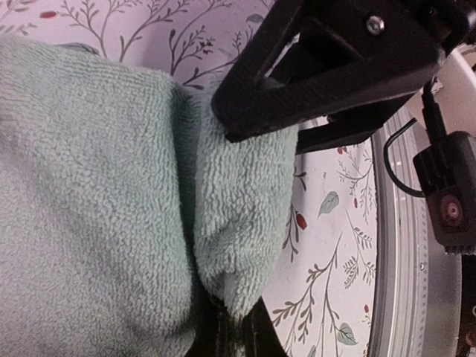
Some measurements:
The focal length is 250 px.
what's the side-to-side gap from the fingers to the green towel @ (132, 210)
(A) right: 37 millimetres
(B) left: 37 millimetres

(B)

Gripper vs the green towel in the camera picture: move up or move down to point straight at it?
(A) down
(B) up

(B)

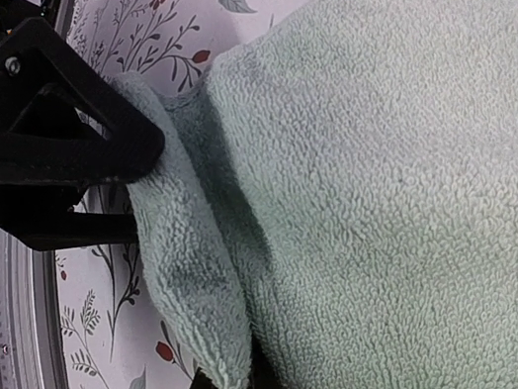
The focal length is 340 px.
what's the side-to-side gap from the fingers to the green towel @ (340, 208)
(A) left: 28 millimetres
(B) right: 28 millimetres

(B)

Gripper vs the green towel in the camera picture: move up or move down to point straight at it?
(A) down
(B) up

(B)

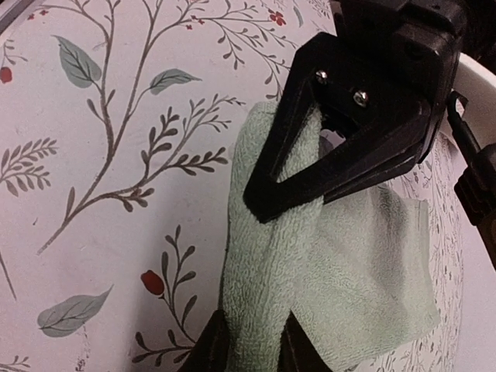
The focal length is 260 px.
what's the side-to-side gap from the fingers to the green towel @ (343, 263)
(A) right: 55 millimetres
(B) left: 55 millimetres

(A)

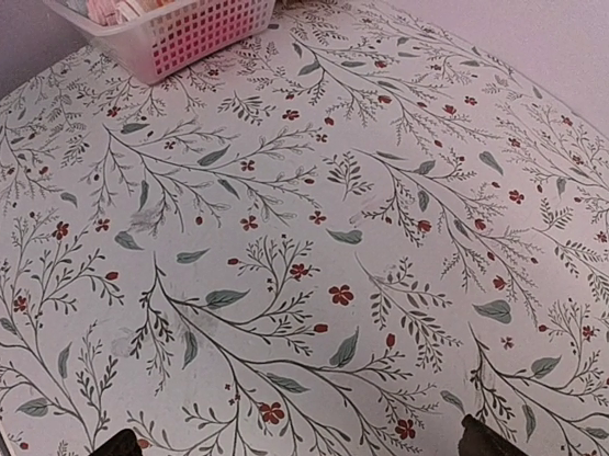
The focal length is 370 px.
what's the side-to-side gap from the fingers to the basket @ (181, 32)
(A) right: 125 millimetres
(B) left: 125 millimetres

(B)

